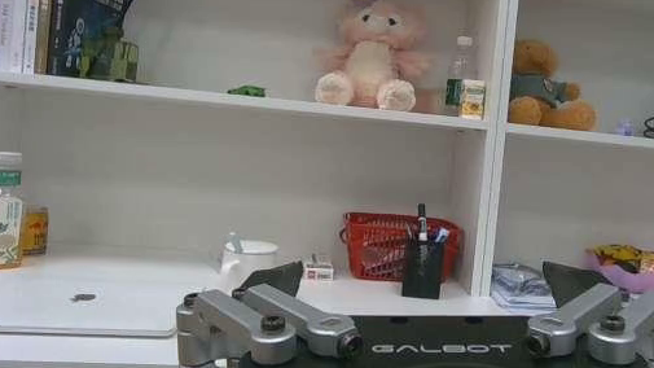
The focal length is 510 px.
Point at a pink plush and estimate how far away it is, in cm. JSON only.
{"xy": [377, 61], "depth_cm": 105.5}
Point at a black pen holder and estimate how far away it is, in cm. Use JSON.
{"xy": [424, 255], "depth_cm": 94.4}
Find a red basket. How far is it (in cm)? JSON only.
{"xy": [374, 239], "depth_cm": 101.8}
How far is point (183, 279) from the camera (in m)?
0.927
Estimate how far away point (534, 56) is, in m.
1.130
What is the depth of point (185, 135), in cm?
113.0
